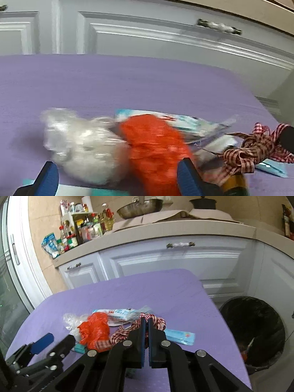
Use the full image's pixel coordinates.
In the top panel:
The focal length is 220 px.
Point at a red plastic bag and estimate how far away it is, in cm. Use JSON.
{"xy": [155, 162], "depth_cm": 15.2}
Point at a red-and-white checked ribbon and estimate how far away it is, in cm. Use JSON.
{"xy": [253, 148], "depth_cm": 15.2}
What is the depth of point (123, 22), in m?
0.50
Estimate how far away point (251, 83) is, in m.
0.56
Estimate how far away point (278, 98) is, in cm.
57.4
